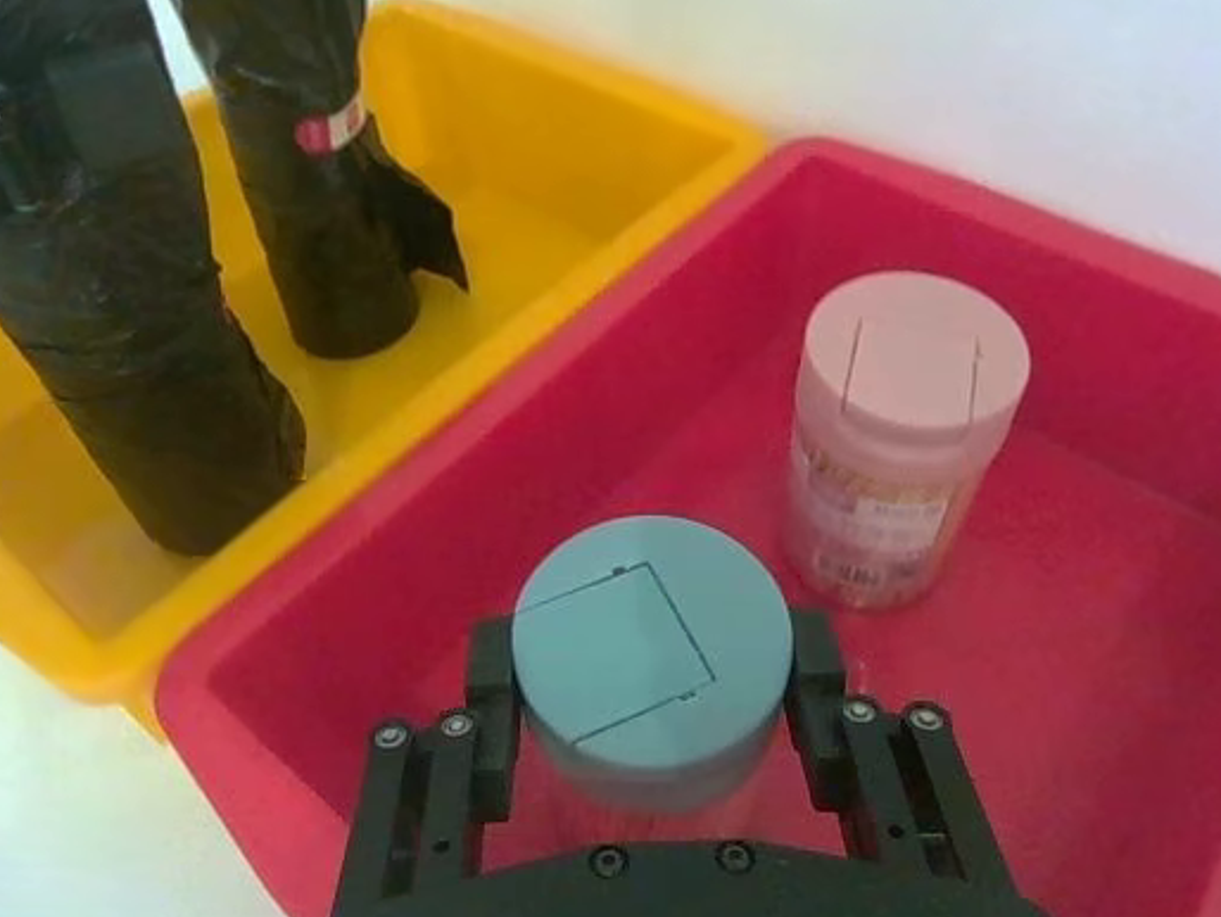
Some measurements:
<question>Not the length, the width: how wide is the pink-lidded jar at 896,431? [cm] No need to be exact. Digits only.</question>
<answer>5</answer>
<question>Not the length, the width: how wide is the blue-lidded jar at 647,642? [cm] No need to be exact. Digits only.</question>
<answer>5</answer>
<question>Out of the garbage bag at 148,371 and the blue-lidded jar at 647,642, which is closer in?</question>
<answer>blue-lidded jar</answer>
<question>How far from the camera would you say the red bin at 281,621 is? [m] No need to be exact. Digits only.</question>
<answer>0.19</answer>
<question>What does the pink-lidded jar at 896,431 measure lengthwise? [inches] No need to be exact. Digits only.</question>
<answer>4</answer>
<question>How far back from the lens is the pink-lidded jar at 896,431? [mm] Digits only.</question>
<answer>198</answer>
